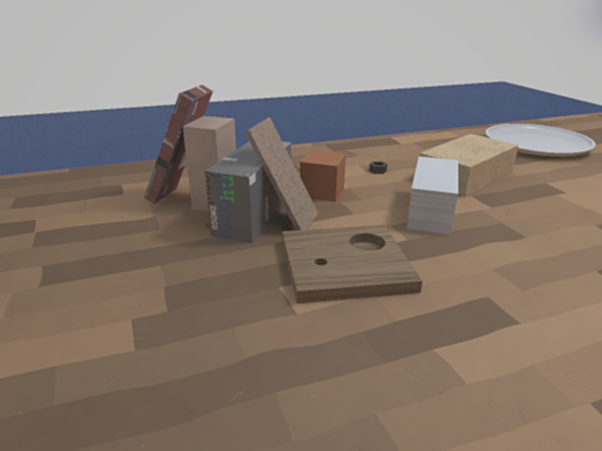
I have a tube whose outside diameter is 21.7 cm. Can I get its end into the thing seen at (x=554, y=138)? Nope.
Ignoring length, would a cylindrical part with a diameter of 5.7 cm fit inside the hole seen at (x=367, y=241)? Nope.
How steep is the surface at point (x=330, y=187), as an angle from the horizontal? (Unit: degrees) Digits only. 90
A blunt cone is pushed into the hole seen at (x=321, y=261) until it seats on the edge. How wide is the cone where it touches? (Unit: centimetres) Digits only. 1.1
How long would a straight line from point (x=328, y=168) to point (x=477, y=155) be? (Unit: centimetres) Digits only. 17.6
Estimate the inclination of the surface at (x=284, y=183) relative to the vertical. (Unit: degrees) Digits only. 28
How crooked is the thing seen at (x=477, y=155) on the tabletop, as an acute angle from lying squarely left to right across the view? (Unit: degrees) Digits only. 43
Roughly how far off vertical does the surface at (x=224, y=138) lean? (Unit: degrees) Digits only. 0
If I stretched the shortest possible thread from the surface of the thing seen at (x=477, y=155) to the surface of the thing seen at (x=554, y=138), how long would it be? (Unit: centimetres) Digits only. 6.0
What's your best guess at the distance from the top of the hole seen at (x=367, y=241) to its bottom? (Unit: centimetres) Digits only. 0.9
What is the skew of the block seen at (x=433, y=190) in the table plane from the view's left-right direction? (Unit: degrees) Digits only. 73
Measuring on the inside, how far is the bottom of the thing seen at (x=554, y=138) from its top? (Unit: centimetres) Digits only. 1.0
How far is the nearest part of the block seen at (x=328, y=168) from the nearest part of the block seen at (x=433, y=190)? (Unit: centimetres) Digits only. 7.7
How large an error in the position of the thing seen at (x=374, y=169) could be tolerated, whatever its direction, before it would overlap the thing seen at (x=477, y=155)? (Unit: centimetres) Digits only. 4.1
